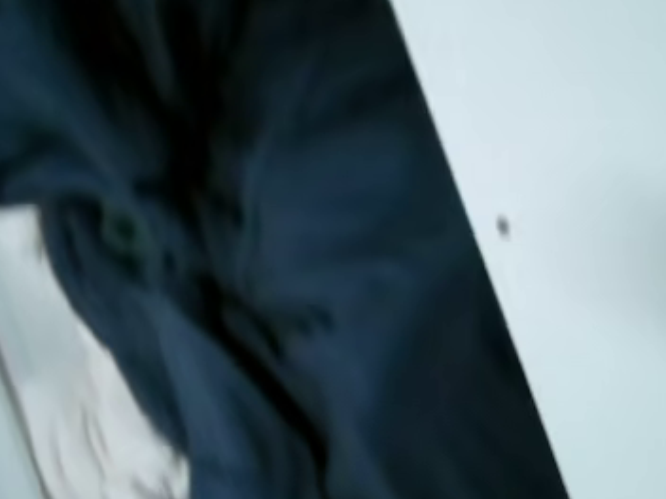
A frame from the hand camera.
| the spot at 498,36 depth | 295 millimetres |
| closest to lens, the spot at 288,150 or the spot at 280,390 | the spot at 288,150 |
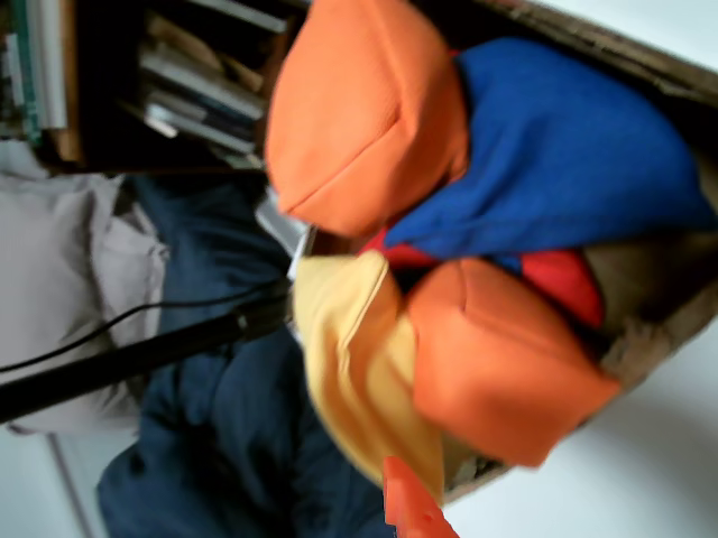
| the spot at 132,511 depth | 519 millimetres |
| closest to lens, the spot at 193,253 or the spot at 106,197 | the spot at 193,253 |
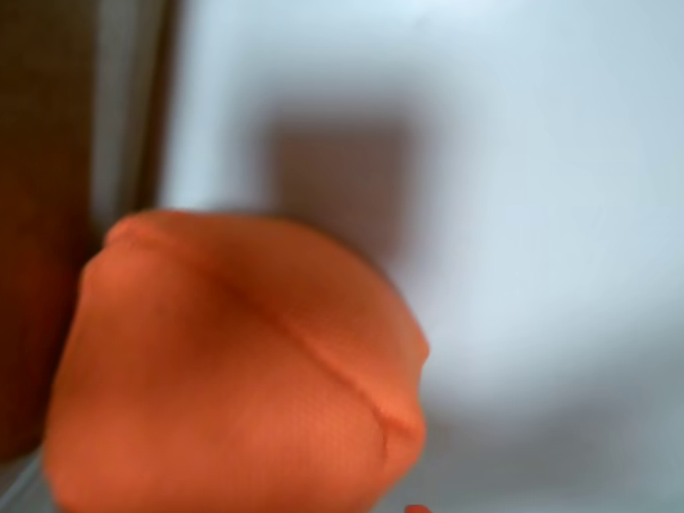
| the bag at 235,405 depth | 67 millimetres |
